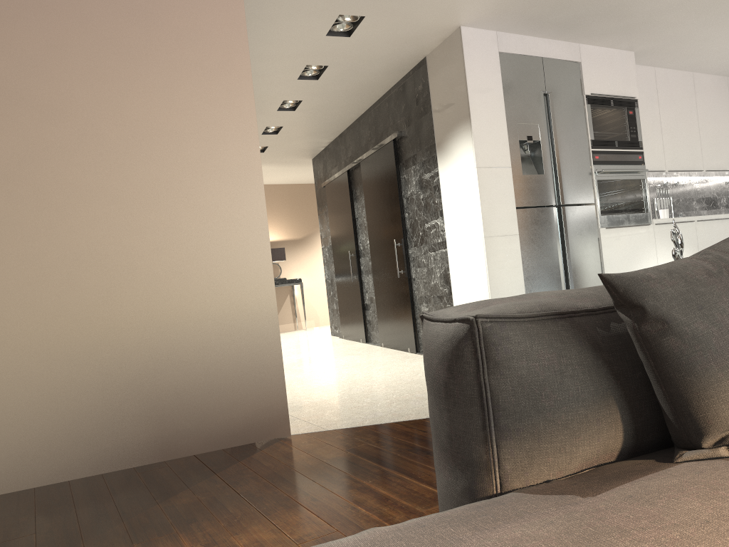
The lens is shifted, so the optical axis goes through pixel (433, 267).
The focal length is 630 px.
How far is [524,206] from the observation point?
15.7 feet

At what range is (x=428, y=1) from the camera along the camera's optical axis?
13.3 feet

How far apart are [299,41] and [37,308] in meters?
2.61

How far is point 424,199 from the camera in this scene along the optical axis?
5406 mm

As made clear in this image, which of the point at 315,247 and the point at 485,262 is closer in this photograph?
the point at 485,262

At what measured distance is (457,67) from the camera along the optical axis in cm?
464

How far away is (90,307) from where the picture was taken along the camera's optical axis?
2.88 metres

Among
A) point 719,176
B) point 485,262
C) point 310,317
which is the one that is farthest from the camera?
point 310,317

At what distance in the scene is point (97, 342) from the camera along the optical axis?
9.48ft

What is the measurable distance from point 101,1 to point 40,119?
634mm

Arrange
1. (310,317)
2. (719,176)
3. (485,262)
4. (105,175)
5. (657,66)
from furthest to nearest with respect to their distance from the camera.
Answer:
(310,317)
(719,176)
(657,66)
(485,262)
(105,175)

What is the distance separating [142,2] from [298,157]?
5.61 m

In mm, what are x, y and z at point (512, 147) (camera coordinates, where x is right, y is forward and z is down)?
(598, 4745, -905)

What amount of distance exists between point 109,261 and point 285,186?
7.97 metres

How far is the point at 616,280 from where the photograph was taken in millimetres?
1026

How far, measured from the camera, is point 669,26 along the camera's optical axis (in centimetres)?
503

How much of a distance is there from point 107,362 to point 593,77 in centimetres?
423

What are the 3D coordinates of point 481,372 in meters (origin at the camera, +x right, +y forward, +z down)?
(0.08, 1.09, 0.18)

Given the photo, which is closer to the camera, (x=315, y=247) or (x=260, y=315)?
(x=260, y=315)

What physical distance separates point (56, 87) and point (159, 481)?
1835 mm

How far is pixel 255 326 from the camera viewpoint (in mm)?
3173

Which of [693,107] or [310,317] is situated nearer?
[693,107]

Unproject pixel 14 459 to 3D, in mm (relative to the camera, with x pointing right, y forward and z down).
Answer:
(-1833, 2740, 842)
